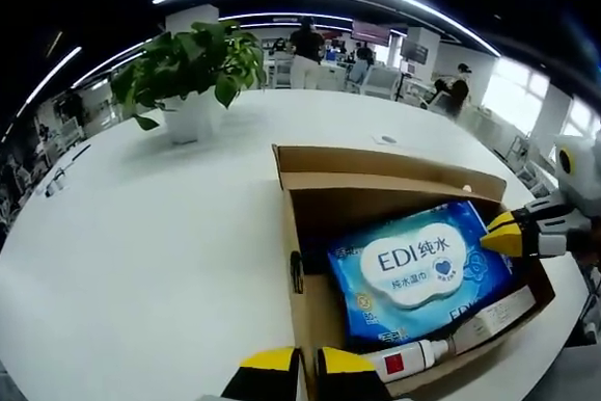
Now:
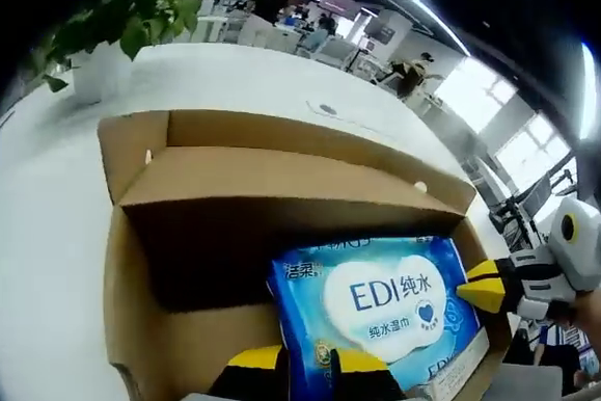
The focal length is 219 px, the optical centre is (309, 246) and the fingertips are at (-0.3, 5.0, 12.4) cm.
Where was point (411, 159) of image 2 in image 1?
[458, 169]
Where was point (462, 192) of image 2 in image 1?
[497, 185]
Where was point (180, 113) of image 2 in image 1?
[285, 149]
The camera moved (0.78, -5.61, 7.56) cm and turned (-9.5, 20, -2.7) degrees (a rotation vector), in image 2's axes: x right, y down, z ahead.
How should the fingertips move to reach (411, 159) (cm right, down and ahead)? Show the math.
In image 1: (458, 169)
Lens distortion: too large to triangulate
Depth by eye ≈ 26.4 cm
Right of the camera ≈ 14.3 cm
Down from the camera ≈ -12.2 cm
Offset = (right, down, depth) − fingertips = (14.3, -12.2, 26.4) − (-0.3, 5.0, 12.4) = (14.6, -17.2, 14.0) cm
Is that point where the fingertips would close? no
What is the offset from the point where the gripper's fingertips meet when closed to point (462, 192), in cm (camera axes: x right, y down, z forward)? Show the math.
In image 1: (497, 185)
Lens distortion: too large to triangulate
Depth by eye ≈ 20.7 cm
Right of the camera ≈ 18.1 cm
Down from the camera ≈ -6.4 cm
Offset = (right, down, depth) − fingertips = (18.1, -6.4, 20.7) − (-0.3, 5.0, 12.4) = (18.4, -11.4, 8.3) cm
Is that point where the fingertips would close? no
